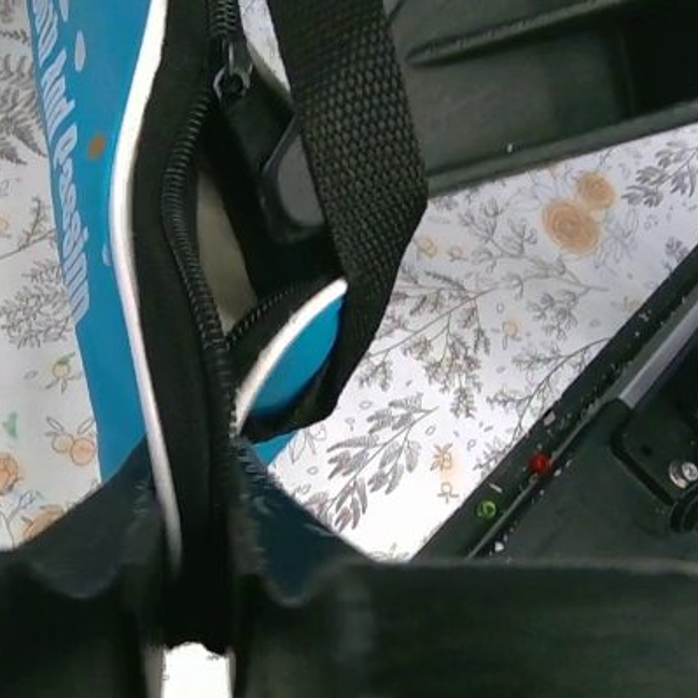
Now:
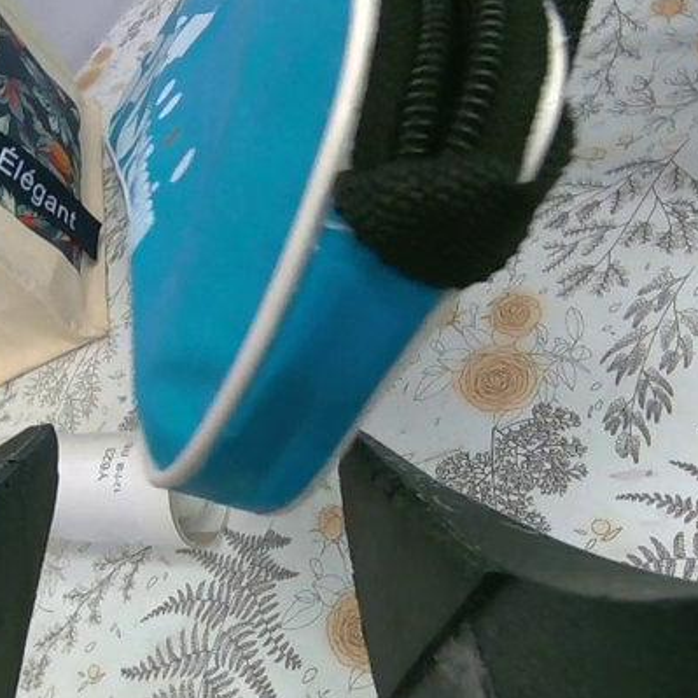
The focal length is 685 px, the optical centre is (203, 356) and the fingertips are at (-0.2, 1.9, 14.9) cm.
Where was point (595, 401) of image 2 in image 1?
[304, 484]
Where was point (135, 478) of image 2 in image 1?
out of view
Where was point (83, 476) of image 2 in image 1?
out of view
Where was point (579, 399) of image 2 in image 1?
[293, 475]
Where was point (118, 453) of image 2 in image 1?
out of view
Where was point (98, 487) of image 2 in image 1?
out of view
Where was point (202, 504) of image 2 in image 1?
out of view
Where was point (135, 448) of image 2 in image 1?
out of view
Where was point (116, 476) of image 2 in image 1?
out of view
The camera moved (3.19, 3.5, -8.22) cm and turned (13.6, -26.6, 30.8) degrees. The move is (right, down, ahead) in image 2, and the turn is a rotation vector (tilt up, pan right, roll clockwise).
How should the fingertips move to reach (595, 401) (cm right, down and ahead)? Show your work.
Match in image 1: (304, 484)
Lens distortion: small
With the camera's turn undone = (304, 484) rotated by (-13.6, 26.6, -30.8) degrees = (817, 513)
Shift in x = 817 − 595 = 222 px
Pixels from centre = 817 − 203 = 614 px
Depth = (focal length × move right − pixels from centre × move ahead) / shift = (685 × 3.19 − 614 × (-8.22)) / 222 = (2185.15 − (-5047.08)) / 222 = 7232.23 / 222 = 32.6 cm
Right of the camera ≈ 18.9 cm
Down from the camera ≈ 2.2 cm
Offset = (right, down, depth) − fingertips = (18.9, 2.2, 32.6) − (-0.2, 1.9, 14.9) = (19.1, 0.3, 17.7) cm
Would closing now pinch that exact spot? no
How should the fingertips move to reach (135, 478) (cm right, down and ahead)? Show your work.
Match in image 1: out of view, so can't triangulate
Depth ≈ 36.0 cm
Right of the camera = (x − centre x) × depth / focal length = (135 − 203) × 36.0 / 685 = -3.6 cm
Down from the camera = (y − centre y) × depth / focal length = (478 − 356) × 36.0 / 685 = 6.4 cm
Offset = (right, down, depth) − fingertips = (-3.6, 6.4, 36.0) − (-0.2, 1.9, 14.9) = (-3.4, 4.5, 21.1) cm
Would closing now pinch that exact spot? no
